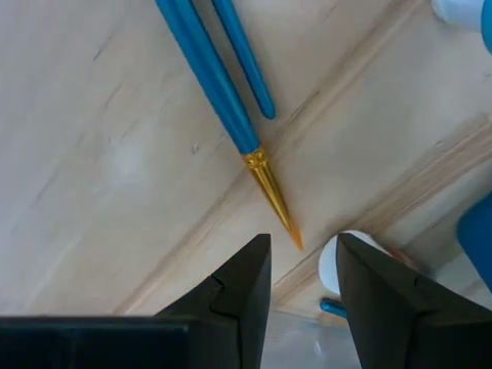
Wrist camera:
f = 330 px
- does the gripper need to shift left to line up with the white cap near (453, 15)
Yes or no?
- no
